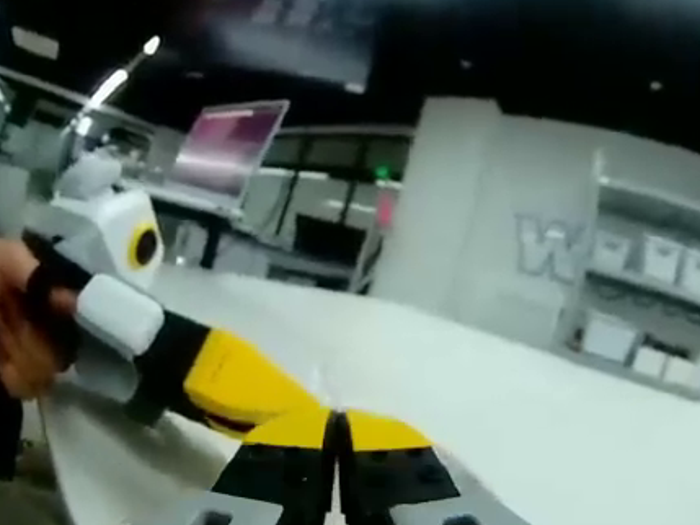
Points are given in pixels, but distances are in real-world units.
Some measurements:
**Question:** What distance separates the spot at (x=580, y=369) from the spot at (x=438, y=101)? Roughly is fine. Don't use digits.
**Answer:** Three hundred centimetres

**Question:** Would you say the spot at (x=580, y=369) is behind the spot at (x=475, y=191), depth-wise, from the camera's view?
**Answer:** No

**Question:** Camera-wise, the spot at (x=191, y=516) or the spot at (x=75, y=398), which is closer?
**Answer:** The spot at (x=191, y=516)

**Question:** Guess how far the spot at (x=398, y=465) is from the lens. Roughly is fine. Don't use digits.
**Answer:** Seven centimetres

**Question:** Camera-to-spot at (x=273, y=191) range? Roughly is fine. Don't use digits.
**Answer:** Four hundred seventy-three centimetres

